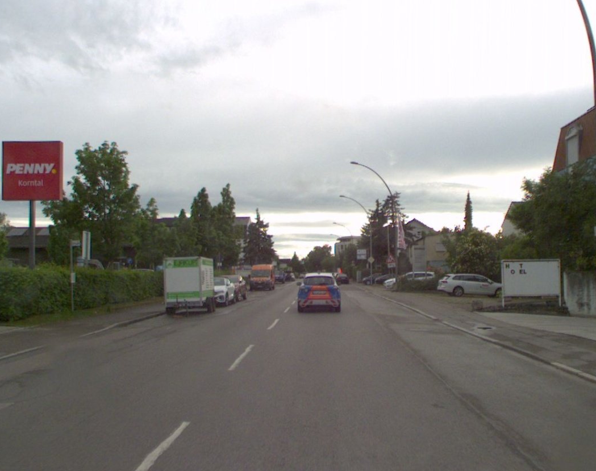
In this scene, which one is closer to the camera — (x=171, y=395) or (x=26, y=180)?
(x=171, y=395)

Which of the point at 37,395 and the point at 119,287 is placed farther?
the point at 119,287

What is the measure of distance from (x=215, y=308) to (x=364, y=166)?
74.1 ft

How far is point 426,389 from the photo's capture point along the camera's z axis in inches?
278

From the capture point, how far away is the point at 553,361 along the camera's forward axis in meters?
9.33

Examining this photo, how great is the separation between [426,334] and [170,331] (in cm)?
705

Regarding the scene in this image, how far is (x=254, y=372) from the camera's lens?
842 cm

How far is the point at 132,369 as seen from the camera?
30.6ft

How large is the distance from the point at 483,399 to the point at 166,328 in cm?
1180

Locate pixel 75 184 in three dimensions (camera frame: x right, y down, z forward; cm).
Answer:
(-1004, -222, 2547)

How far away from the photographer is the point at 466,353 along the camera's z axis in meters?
10.3

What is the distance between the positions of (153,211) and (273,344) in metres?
23.5

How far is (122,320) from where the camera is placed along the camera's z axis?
61.0ft

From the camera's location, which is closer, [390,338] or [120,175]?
[390,338]

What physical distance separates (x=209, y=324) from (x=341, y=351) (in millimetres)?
7701

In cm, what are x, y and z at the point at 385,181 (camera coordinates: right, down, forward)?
(686, -406, 4313)

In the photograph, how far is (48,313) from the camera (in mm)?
19313

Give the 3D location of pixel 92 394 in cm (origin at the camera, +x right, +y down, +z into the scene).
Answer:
(-274, 210, 733)

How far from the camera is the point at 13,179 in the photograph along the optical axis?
63.5 ft

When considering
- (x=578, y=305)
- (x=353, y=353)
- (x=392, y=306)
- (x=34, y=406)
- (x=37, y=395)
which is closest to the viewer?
(x=34, y=406)

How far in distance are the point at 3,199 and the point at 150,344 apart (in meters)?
10.0

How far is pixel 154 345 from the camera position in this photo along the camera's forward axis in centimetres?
1240

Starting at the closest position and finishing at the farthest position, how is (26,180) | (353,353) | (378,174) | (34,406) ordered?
1. (34,406)
2. (353,353)
3. (26,180)
4. (378,174)
